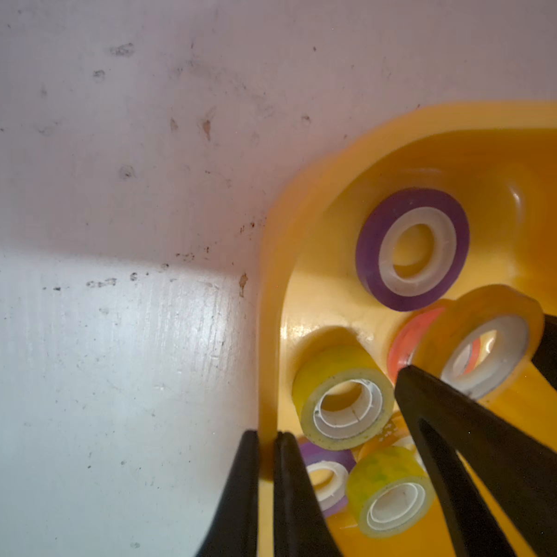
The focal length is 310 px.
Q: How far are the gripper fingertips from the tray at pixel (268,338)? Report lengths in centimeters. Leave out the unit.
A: 3.3
